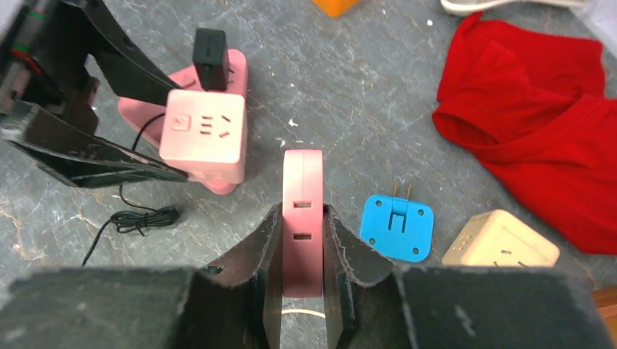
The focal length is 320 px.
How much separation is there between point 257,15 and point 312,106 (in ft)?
0.459

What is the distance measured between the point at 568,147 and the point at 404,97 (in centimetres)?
15.2

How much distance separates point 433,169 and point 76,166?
0.307 meters

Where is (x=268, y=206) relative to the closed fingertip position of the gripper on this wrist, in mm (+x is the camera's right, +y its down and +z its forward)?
(-37, 14, 166)

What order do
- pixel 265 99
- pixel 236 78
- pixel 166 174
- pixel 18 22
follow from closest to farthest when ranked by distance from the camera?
pixel 18 22, pixel 166 174, pixel 236 78, pixel 265 99

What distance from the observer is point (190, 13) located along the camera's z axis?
15.08 inches

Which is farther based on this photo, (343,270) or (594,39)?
(594,39)

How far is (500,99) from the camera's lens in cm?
28.8

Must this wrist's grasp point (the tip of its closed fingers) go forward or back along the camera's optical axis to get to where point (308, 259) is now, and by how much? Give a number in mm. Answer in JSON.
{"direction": "back", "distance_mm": 26}

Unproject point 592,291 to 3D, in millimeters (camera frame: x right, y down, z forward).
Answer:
(257, 104, 281)

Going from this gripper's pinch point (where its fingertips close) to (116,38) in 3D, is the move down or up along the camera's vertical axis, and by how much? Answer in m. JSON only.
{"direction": "up", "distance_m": 0.111}

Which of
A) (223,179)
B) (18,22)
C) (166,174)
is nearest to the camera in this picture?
(18,22)

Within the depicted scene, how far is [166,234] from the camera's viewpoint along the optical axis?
1.023 ft

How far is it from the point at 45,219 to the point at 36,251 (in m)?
0.033

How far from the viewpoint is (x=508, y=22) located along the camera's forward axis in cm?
36.1

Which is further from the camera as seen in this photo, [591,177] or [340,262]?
[591,177]

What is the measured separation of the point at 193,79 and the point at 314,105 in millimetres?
126

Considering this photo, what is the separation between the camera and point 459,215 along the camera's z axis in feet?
1.000

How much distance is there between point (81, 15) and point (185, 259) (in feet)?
0.701

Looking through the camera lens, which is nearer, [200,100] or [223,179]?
[200,100]

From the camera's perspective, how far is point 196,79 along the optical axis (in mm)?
310

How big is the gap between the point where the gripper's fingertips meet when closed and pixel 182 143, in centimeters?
13.1

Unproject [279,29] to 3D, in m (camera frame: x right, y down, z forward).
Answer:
(-0.033, -0.173, 0.371)

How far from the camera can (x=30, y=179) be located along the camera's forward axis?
334 millimetres

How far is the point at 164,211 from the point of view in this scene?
0.309 m

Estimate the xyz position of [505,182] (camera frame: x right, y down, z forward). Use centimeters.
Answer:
(18.5, 0.6, 29.2)

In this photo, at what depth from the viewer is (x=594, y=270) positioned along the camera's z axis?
0.939 ft
